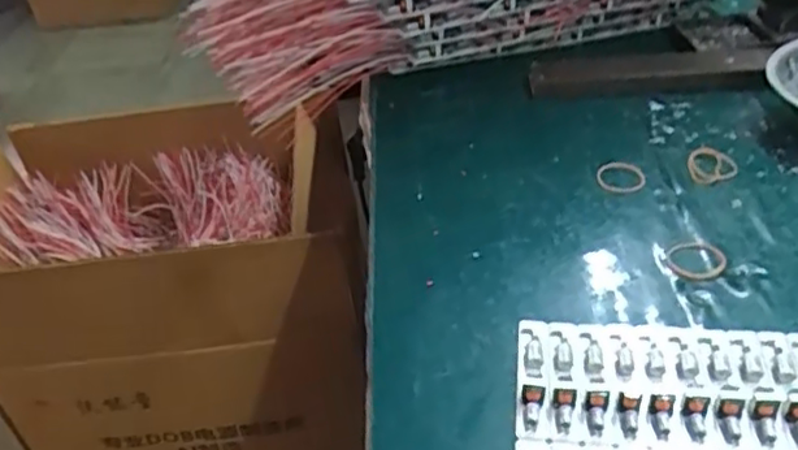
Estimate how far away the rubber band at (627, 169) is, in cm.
49.0
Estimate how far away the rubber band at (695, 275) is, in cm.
42.0
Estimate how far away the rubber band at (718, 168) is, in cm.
48.9
